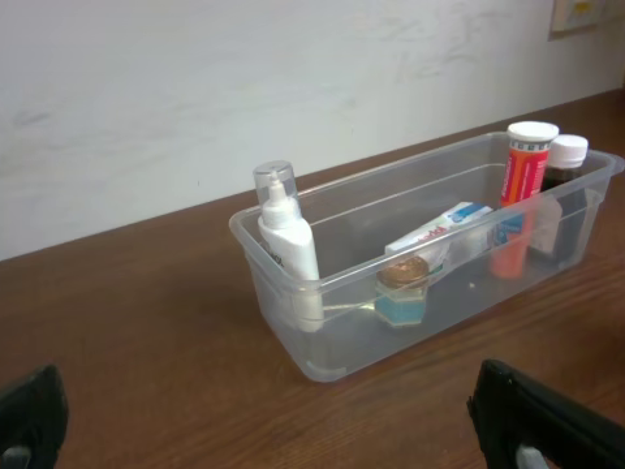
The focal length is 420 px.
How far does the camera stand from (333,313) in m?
0.281

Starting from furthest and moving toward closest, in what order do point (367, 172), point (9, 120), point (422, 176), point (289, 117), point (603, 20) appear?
1. point (603, 20)
2. point (289, 117)
3. point (9, 120)
4. point (422, 176)
5. point (367, 172)

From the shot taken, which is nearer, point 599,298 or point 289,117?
point 599,298

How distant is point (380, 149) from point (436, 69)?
0.160 m

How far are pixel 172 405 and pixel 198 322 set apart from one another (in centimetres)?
9.5

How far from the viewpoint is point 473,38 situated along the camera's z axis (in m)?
0.740

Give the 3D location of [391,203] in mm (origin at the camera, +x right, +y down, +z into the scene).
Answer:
(78, -31, 433)

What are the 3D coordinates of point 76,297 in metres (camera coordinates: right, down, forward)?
(-0.262, 0.070, 0.445)

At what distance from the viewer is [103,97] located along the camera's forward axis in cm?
52.0

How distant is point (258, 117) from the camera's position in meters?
0.625

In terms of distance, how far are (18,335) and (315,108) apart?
0.497 m

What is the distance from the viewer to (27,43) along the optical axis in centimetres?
46.1

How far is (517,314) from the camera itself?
0.369m

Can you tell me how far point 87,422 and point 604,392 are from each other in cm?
36.3

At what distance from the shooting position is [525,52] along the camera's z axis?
802 mm

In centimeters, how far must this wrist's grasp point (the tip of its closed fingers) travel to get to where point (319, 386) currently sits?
23.7

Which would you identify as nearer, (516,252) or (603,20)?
(516,252)

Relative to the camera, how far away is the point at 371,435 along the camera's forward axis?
280mm

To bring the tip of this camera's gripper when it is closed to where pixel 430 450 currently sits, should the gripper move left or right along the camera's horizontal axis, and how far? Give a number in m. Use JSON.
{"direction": "right", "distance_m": 0.083}

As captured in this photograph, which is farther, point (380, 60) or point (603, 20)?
point (603, 20)

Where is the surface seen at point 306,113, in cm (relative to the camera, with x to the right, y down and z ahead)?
(-1.0, -18.6, 65.7)

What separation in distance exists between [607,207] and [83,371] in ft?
1.888

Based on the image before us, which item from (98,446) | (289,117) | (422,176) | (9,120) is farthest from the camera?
(289,117)

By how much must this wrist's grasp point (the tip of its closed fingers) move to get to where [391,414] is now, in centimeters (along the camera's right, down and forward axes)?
(6.3, 8.9, 19.8)

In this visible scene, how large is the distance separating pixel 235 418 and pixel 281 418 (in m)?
0.034

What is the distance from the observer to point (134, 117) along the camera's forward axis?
54.6 centimetres

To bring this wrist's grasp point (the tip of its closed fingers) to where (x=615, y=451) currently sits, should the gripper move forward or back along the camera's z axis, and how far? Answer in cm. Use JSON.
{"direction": "back", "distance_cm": 3.3}
